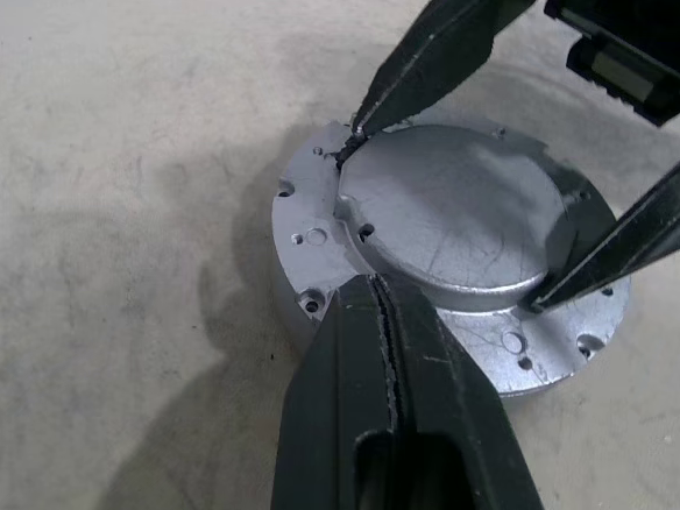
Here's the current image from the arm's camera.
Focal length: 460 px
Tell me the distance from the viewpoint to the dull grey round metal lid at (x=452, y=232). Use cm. 11.0 cm.
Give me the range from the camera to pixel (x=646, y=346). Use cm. 14.4 cm.
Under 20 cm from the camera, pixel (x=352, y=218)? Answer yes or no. Yes.
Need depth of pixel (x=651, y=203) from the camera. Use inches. 3.8 in.
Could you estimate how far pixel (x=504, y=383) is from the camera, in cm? 9.4 cm.
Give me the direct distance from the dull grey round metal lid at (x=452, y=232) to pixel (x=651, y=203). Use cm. 4.1 cm.
